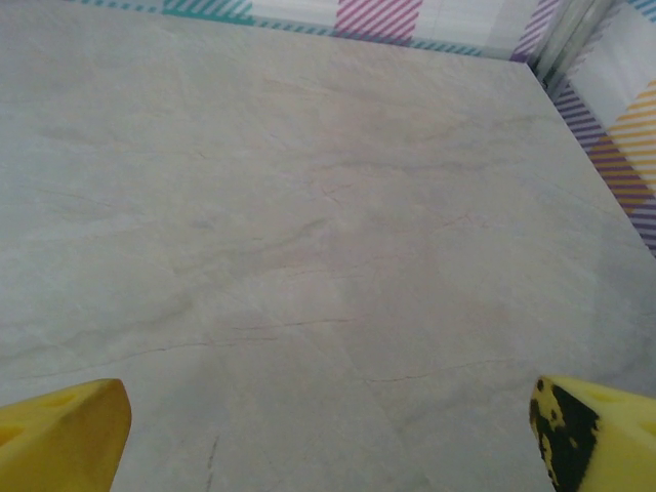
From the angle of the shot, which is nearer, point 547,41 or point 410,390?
point 410,390

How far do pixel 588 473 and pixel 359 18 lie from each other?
452 millimetres

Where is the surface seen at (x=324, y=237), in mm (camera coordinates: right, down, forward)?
(1, -6, 248)

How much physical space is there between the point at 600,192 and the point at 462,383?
0.224 meters

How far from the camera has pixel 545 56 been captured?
1.510 ft

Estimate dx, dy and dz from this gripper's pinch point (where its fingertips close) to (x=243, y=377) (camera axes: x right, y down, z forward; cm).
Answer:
(-3.9, 2.6, 9.6)

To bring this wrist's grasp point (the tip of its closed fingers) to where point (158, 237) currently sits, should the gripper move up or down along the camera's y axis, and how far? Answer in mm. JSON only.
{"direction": "up", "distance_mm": 41}

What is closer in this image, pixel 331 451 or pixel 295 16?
pixel 331 451

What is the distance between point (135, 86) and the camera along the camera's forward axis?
307 millimetres

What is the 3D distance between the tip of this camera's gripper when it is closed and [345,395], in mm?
106

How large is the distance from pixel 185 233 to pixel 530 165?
0.898ft

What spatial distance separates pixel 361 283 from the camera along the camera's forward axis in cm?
23.2

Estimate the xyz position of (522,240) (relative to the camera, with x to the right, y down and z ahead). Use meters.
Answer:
(0.136, -0.005, 0.274)

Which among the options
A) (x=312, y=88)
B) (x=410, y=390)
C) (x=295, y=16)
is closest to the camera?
(x=410, y=390)

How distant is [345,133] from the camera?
0.313 meters

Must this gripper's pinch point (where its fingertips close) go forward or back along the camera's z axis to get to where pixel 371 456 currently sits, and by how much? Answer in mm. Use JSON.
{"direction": "forward", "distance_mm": 85}

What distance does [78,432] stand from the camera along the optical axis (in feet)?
0.251

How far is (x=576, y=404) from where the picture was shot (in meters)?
0.078

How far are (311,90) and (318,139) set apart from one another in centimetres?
6.6

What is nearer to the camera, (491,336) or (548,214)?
(491,336)

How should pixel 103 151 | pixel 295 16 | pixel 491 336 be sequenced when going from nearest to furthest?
1. pixel 491 336
2. pixel 103 151
3. pixel 295 16

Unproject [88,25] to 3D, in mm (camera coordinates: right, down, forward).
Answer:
(-205, -194, 348)

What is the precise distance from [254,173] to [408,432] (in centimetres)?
18.1

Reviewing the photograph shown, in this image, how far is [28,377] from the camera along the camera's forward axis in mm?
174

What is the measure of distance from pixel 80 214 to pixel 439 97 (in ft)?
1.006

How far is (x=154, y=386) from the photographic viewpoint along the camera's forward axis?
18.0 centimetres

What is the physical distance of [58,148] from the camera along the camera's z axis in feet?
0.842
